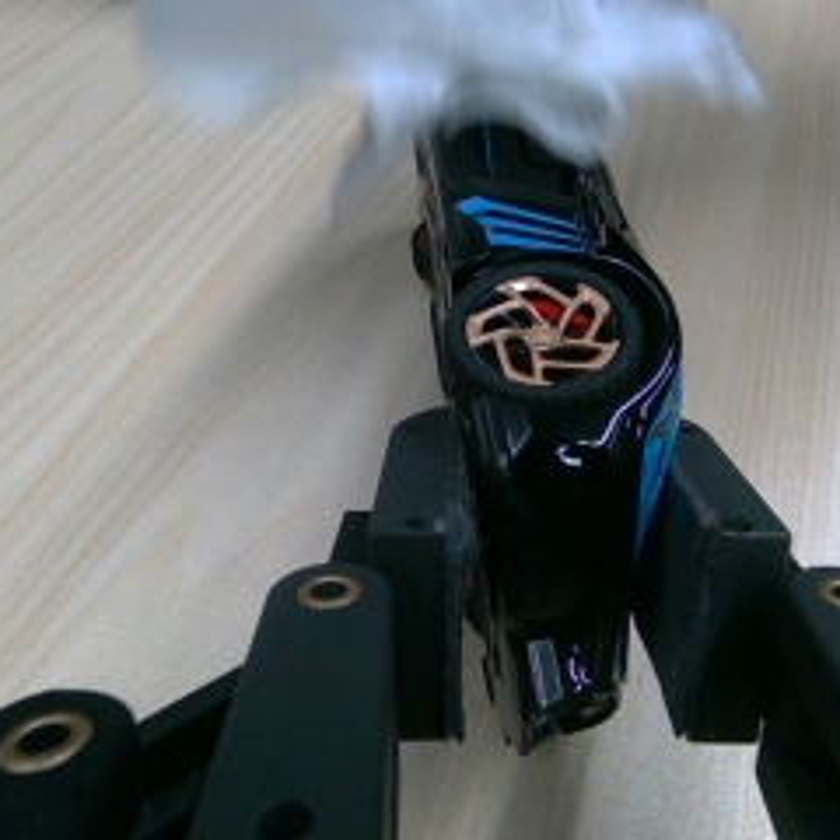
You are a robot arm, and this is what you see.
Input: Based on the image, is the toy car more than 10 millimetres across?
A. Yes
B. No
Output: A. Yes
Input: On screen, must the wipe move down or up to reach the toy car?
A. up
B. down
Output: B. down
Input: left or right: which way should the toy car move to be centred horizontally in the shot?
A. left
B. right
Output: A. left
